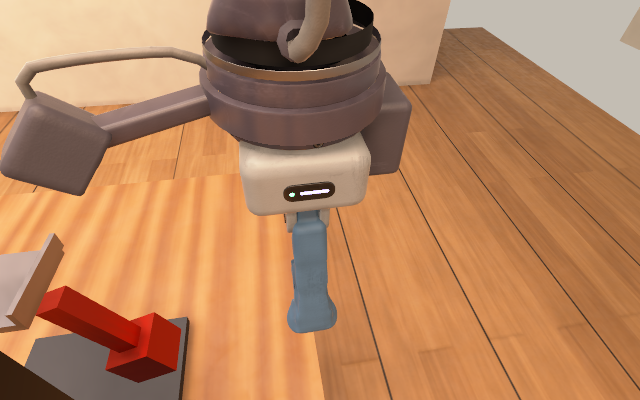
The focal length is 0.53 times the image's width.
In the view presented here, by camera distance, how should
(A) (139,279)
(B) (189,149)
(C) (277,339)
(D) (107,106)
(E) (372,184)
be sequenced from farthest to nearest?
(D) (107,106) → (B) (189,149) → (E) (372,184) → (A) (139,279) → (C) (277,339)

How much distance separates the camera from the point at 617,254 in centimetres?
158.4

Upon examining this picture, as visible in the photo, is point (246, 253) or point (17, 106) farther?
point (17, 106)

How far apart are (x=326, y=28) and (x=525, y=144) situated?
2.494m

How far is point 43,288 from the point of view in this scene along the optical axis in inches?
10.40

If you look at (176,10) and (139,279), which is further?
(176,10)

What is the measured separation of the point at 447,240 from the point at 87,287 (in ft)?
4.802

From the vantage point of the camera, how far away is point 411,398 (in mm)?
1143

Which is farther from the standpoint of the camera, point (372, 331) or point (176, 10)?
point (176, 10)

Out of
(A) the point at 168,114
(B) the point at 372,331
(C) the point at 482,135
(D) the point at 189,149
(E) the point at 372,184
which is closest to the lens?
(A) the point at 168,114

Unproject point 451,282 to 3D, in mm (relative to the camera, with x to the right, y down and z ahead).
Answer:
(554, 347, 1463)

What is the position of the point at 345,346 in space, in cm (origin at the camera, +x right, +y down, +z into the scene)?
(9.3, 53.2, 126.2)

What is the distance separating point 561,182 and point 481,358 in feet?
4.046

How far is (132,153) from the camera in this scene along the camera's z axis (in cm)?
206.0

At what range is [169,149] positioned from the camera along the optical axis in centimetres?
209.4

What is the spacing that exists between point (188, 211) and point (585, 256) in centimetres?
174.3

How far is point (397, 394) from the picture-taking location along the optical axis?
1.151m

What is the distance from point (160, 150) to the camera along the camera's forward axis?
2085 millimetres

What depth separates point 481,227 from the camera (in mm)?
1687

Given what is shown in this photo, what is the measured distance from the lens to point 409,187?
1886 mm

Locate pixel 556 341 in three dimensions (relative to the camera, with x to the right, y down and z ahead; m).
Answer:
(0.878, 0.525, 1.289)

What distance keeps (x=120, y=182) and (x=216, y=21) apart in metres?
2.065

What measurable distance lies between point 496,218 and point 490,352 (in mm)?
712
